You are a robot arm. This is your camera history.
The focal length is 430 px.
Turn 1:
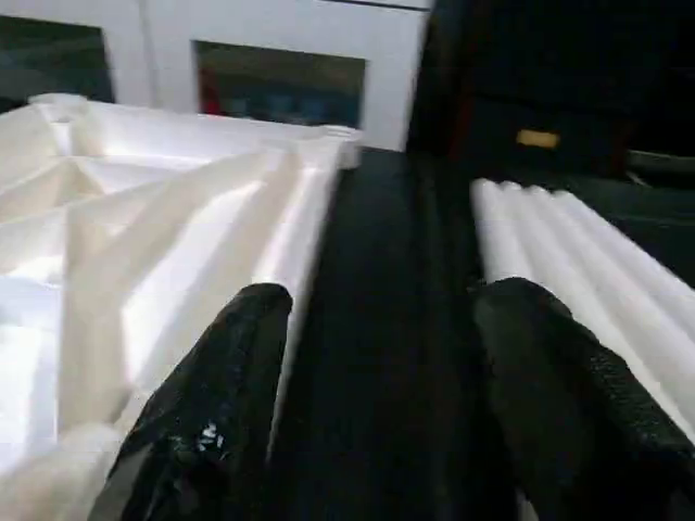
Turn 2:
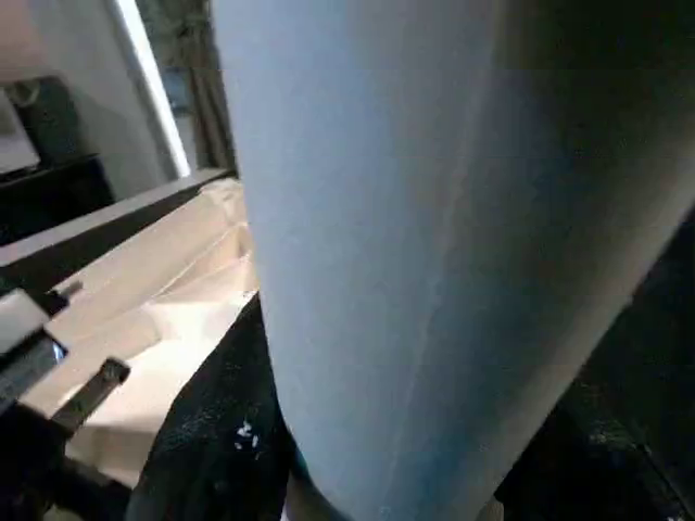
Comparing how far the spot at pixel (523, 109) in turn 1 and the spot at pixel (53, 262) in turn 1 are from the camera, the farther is the spot at pixel (523, 109) in turn 1.
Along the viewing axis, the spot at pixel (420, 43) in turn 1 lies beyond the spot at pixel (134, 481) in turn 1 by 19 inches.
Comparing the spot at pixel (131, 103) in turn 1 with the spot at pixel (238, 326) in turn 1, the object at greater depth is the spot at pixel (131, 103) in turn 1.
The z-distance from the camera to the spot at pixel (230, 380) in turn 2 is 3 inches.
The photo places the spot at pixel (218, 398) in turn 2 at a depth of 3 inches.
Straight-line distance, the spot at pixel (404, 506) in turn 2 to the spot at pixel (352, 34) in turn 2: 3 inches.
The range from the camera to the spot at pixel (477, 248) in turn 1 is 12 inches.
